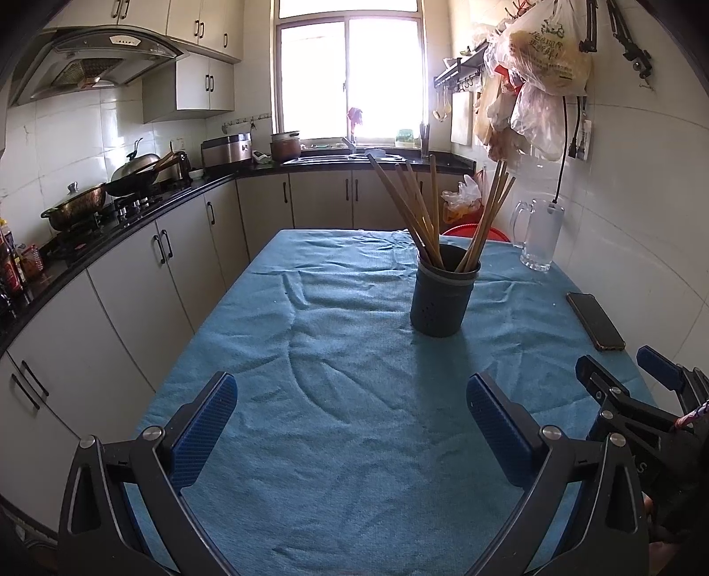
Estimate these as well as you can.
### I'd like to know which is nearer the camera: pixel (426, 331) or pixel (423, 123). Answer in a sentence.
That's pixel (426, 331).

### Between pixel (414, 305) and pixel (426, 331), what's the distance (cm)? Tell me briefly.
roughly 3.7 centimetres

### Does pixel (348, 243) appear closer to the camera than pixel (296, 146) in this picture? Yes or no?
yes

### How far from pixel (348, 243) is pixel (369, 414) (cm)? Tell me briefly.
About 41.6 centimetres, straight-line.

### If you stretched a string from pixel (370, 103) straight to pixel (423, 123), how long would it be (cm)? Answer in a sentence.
I'd say 43.1 centimetres.

